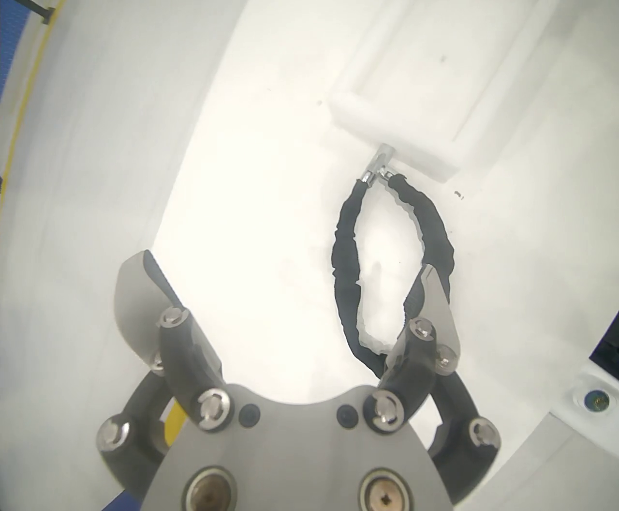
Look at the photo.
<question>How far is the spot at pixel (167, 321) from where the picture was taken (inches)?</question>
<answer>3.3 inches</answer>
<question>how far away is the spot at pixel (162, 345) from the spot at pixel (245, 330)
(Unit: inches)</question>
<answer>11.6 inches</answer>
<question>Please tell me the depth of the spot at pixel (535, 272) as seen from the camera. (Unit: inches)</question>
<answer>9.3 inches</answer>
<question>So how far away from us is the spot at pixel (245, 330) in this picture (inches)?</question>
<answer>14.1 inches</answer>
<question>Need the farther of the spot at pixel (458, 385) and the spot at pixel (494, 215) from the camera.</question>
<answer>The spot at pixel (494, 215)</answer>
